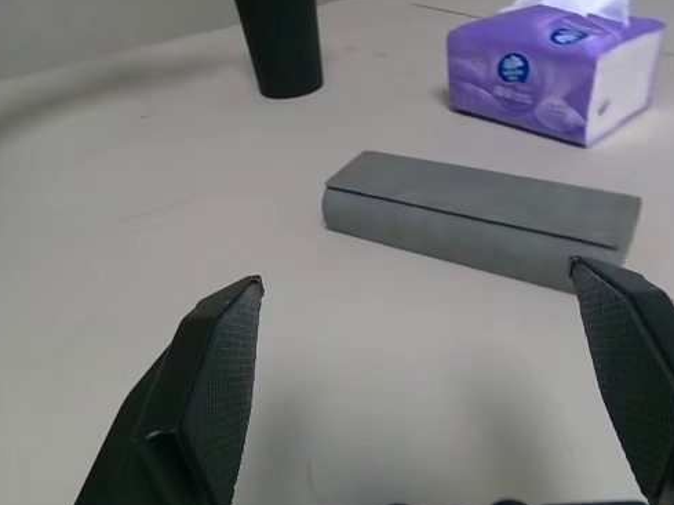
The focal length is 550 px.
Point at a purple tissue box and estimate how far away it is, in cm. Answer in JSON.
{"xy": [568, 76], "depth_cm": 34.0}
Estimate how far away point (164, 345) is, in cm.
24.0
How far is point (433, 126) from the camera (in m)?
0.410
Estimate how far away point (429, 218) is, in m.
0.266
